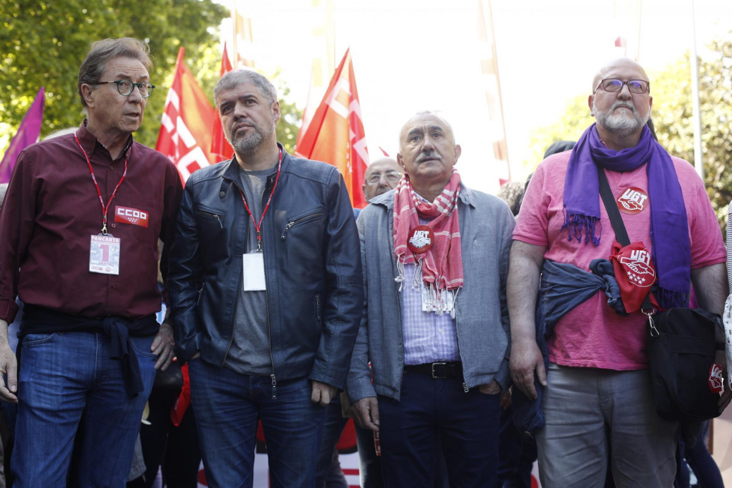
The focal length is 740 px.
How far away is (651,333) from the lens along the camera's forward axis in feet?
10.2

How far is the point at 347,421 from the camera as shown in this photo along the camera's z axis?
463 centimetres

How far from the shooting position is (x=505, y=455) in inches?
188

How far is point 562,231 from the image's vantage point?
332 centimetres

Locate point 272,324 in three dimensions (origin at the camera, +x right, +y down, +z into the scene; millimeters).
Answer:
(-396, 340, 3131)

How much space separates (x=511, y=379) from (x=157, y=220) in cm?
178

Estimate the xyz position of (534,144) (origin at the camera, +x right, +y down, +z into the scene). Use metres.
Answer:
(9.63, -5.66, 42.22)

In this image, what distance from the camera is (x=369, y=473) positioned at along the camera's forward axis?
4.09 metres

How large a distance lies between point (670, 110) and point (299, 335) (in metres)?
22.4

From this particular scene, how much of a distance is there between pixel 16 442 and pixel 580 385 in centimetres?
235

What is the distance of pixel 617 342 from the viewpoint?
3166 mm

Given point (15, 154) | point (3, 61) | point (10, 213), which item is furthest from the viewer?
point (3, 61)

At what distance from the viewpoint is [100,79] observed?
3297 mm

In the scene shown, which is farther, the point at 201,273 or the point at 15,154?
the point at 15,154

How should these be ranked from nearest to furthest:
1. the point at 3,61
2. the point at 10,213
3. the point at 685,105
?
1. the point at 10,213
2. the point at 3,61
3. the point at 685,105

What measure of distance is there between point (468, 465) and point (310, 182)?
4.77 feet

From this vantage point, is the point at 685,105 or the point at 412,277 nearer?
the point at 412,277

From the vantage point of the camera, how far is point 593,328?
318 cm

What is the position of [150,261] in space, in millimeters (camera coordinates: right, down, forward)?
(-952, 77, 3264)

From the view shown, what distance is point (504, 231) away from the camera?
11.8 feet

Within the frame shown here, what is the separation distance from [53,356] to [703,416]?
263cm

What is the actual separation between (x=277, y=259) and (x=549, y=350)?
1281 mm

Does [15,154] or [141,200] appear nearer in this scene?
[141,200]
